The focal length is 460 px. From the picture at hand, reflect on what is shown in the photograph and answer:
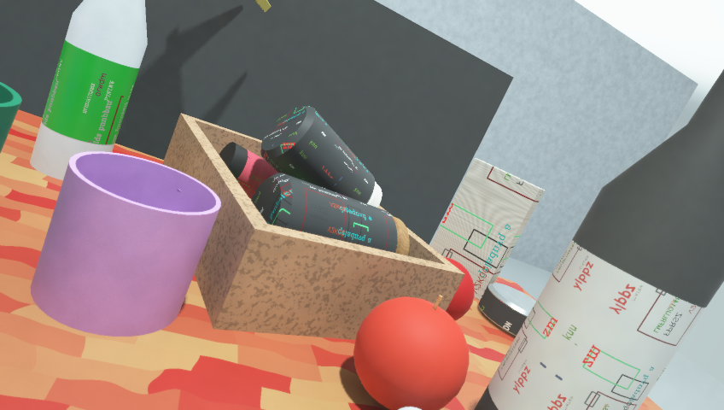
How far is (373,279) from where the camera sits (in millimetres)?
353

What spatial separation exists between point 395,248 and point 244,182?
0.178m

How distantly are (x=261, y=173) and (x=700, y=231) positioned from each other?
375mm

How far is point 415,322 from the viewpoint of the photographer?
0.285 meters

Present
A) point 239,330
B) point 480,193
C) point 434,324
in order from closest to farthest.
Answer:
point 434,324 → point 239,330 → point 480,193

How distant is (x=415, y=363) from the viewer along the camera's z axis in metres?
0.272

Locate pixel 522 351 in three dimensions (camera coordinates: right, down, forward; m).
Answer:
(0.098, 0.089, 0.280)

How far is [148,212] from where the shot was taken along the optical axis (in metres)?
0.239

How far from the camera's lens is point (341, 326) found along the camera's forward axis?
357 millimetres

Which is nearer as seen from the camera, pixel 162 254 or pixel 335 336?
pixel 162 254

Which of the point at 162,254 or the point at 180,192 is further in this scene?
the point at 180,192

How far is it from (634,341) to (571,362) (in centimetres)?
3.4

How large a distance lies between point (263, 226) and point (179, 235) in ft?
0.185

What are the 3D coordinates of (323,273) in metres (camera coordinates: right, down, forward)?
(-0.028, 0.049, 0.327)

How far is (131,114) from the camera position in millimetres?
865

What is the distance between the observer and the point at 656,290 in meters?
0.237

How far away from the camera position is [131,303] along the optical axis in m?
0.254

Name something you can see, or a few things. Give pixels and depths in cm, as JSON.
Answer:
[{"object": "can", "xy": [505, 307], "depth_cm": 53.5}, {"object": "jar", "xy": [318, 155], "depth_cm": 43.7}, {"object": "mug", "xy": [122, 244], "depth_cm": 24.0}, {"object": "box", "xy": [486, 221], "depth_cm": 61.1}]
